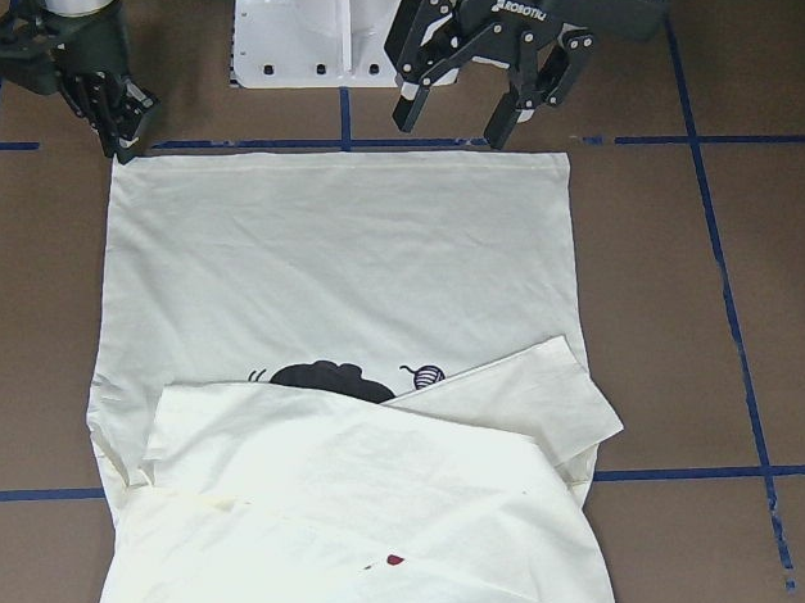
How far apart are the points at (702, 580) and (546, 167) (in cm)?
47.2
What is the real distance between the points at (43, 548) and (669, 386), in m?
0.61
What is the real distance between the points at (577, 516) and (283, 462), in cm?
27.6
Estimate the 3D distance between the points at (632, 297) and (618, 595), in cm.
31.8
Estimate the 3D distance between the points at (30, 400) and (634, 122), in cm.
72.1
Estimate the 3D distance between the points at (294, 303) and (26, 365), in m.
0.27
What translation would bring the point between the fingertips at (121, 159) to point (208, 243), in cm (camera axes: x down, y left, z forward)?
9.3, -9.9, -2.0
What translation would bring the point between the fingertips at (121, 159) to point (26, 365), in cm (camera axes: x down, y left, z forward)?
22.2, 6.6, -8.4
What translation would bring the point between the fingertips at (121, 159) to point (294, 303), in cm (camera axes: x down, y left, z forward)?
15.9, -19.3, -4.6
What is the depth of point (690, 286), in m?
0.94
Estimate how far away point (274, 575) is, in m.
0.79
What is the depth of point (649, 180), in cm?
100.2
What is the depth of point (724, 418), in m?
0.88
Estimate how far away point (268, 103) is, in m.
1.02
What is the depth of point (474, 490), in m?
0.83
